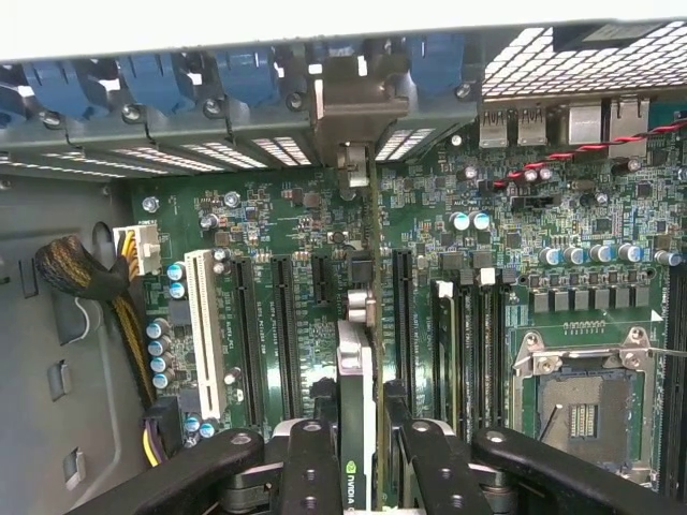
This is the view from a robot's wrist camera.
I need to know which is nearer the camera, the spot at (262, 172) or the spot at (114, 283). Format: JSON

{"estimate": "spot at (114, 283)"}

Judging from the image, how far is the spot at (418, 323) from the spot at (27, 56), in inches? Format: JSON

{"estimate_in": 7.5}

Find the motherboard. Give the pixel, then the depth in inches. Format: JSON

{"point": [322, 258], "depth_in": 8.2}

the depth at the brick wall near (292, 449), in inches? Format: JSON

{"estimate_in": null}

